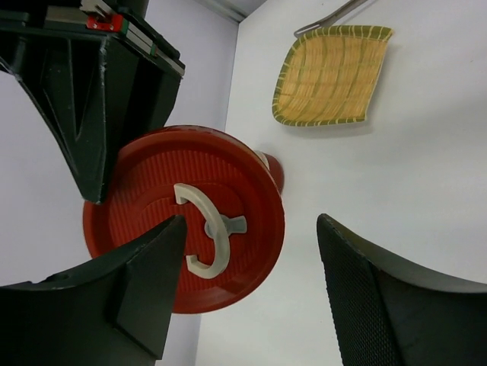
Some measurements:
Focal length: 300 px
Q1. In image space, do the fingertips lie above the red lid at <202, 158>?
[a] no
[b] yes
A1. a

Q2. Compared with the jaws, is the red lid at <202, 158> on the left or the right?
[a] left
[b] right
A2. a

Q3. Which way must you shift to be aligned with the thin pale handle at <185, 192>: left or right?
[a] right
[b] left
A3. b

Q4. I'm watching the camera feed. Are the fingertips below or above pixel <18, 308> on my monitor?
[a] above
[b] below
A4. a

